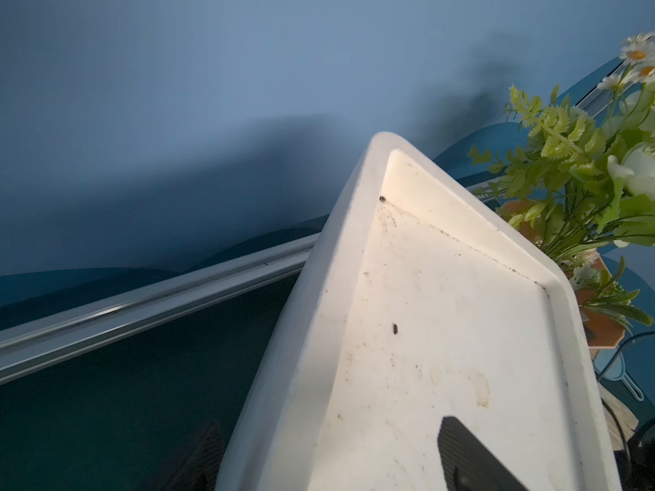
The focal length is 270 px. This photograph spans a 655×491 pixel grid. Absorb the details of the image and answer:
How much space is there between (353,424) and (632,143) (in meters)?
0.336

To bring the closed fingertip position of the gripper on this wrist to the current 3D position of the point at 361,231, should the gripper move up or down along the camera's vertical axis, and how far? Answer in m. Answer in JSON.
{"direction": "up", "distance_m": 0.061}

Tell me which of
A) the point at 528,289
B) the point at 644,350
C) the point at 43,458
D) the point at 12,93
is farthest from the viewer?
the point at 644,350

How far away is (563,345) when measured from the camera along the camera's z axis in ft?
0.645

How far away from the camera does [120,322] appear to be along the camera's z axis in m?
0.259

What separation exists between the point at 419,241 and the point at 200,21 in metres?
0.180

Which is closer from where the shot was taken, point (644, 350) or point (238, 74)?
point (238, 74)

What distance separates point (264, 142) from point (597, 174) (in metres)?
0.304

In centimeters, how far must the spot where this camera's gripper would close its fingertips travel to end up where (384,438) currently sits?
5.0

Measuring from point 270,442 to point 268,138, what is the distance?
22.8 centimetres

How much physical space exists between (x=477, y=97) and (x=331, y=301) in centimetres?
38.1

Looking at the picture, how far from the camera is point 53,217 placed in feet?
0.678

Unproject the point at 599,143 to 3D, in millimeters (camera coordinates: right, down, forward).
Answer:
(252, -88, 254)

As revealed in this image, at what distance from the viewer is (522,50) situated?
34.0 centimetres

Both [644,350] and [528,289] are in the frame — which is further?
[644,350]

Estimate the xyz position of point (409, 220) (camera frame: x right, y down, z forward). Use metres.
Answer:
(0.058, -0.016, 0.195)

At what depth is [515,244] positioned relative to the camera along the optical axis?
202 millimetres

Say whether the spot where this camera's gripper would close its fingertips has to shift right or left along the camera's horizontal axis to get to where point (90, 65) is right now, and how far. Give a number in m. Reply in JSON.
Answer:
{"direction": "left", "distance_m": 0.127}

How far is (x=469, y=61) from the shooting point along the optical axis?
307 mm

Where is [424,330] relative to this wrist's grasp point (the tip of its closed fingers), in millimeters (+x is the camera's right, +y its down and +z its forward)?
(55, -8, 66)

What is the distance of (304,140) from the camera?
0.276 m

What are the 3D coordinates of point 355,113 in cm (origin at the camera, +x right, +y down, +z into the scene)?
(2.8, -12.3, 28.2)

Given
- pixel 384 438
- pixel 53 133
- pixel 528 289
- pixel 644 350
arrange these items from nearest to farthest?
pixel 384 438 → pixel 53 133 → pixel 528 289 → pixel 644 350

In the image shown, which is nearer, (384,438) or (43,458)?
(384,438)

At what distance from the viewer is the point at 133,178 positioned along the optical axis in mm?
216

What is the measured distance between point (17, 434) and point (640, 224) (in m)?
0.616

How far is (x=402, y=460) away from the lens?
0.403 ft
